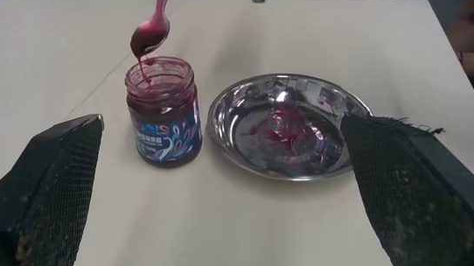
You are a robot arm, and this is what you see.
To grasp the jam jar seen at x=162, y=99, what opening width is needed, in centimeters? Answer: About 5.2 centimeters.
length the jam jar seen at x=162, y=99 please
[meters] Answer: Approximately 0.090 meters.
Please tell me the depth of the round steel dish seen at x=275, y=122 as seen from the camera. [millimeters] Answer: It's roughly 316 millimeters from the lens.
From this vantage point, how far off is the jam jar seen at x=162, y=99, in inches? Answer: That's 9.8 inches.
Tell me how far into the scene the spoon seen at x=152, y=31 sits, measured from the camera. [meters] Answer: Its depth is about 0.272 meters.
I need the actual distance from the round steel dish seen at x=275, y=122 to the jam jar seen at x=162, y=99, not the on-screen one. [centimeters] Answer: Best guess: 12.0 centimeters.
